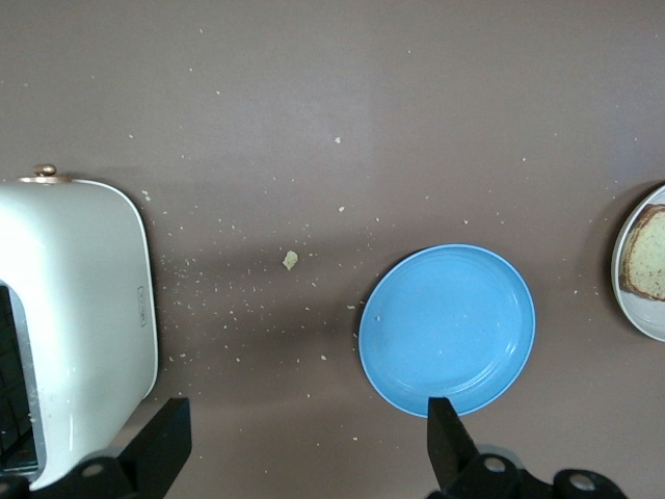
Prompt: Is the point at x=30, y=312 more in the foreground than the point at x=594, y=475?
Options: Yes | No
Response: No

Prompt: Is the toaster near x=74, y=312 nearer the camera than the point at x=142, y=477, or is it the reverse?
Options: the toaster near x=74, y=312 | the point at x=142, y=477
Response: the point at x=142, y=477

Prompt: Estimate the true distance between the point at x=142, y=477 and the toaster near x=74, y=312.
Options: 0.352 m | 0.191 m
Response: 0.191 m

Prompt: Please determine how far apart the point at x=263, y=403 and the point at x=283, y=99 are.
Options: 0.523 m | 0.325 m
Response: 0.325 m

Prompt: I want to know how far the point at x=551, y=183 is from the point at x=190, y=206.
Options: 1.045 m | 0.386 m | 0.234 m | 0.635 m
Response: 0.386 m

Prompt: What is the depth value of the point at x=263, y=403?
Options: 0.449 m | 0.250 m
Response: 0.449 m

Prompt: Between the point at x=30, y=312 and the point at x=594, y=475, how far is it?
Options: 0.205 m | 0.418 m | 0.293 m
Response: 0.293 m

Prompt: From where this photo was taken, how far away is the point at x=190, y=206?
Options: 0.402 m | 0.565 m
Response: 0.402 m

